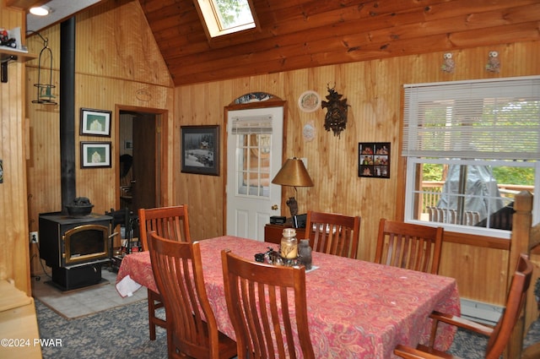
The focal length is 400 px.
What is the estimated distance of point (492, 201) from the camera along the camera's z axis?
3449mm

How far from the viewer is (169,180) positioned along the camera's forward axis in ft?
19.4

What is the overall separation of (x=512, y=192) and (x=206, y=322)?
109 inches

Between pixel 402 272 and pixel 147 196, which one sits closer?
pixel 402 272

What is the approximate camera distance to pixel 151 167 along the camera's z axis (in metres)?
6.15

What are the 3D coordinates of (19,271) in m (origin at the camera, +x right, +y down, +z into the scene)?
(-1.76, 0.65, 2.84)

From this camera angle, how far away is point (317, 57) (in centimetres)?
421

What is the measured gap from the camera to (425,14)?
3375mm

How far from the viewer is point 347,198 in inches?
164

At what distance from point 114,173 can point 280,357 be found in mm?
4234

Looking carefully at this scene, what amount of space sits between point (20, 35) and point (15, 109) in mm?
493

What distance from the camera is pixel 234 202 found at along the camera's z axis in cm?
515

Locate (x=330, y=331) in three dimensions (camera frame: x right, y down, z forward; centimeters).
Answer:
(23, 59, 156)

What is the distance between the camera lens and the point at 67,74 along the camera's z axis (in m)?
4.25

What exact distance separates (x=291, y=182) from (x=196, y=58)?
7.67ft

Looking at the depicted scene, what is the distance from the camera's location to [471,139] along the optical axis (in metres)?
3.41

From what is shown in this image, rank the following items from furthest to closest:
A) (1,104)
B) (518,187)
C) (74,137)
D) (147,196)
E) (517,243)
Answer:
(147,196) > (74,137) > (518,187) > (1,104) > (517,243)

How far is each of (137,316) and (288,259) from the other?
190cm

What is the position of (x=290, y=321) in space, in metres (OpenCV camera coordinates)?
(0.08, 0.57, 1.62)

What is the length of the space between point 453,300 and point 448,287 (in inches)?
4.5

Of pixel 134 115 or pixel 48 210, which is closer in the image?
pixel 48 210

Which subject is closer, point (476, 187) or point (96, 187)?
point (476, 187)

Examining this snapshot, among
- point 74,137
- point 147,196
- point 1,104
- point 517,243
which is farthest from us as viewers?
point 147,196
